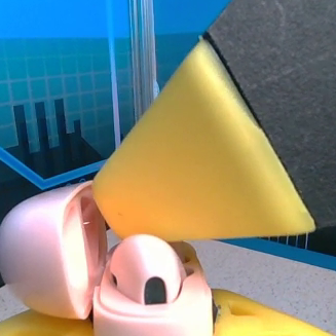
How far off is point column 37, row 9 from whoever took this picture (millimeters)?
Approximately 659 mm.
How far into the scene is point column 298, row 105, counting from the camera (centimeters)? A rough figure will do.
Approximately 6 cm.
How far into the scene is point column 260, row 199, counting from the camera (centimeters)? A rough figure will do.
Approximately 6 cm.
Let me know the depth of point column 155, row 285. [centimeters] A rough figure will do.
Approximately 6 cm.
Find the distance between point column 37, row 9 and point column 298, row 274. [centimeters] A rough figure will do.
Approximately 62 cm.
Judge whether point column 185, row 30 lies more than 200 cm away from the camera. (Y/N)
N.
